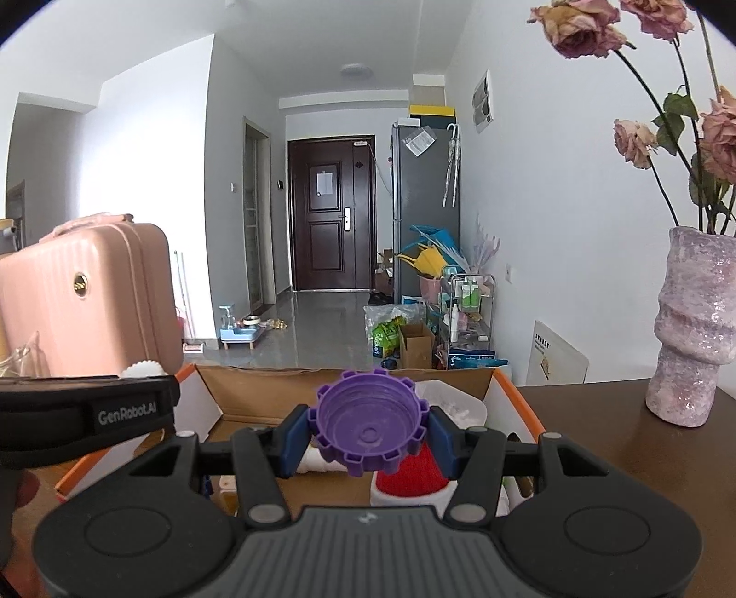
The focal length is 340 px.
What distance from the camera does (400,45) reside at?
2.301 metres

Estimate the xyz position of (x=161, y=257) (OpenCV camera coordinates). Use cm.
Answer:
(-26.6, -9.6, 37.2)

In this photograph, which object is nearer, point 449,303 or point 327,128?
point 449,303

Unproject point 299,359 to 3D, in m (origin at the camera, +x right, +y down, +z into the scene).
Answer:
(-0.517, 0.203, 2.491)

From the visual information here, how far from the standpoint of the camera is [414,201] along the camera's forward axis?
2.658 meters

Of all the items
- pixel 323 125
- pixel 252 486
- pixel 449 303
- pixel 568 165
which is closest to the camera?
pixel 252 486

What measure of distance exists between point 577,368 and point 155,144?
3.130 metres

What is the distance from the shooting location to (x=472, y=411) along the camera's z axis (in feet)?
0.861

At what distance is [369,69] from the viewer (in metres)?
2.869

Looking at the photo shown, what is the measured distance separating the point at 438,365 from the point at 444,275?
0.566 m

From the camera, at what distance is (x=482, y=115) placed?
1.669 m

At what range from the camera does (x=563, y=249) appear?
1023mm

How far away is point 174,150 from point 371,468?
2922 mm

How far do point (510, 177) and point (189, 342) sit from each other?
2639 millimetres

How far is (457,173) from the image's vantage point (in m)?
2.531

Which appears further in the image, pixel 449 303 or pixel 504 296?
pixel 449 303

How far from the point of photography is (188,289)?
2478 mm

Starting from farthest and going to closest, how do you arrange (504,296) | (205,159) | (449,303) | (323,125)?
(323,125), (205,159), (449,303), (504,296)

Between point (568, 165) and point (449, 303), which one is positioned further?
point (449, 303)

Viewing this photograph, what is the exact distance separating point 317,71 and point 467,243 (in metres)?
2.546

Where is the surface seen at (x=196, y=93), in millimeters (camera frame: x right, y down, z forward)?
(-1360, -1880, 1950)

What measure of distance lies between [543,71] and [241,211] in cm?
284.1

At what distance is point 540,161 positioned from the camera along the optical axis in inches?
43.59
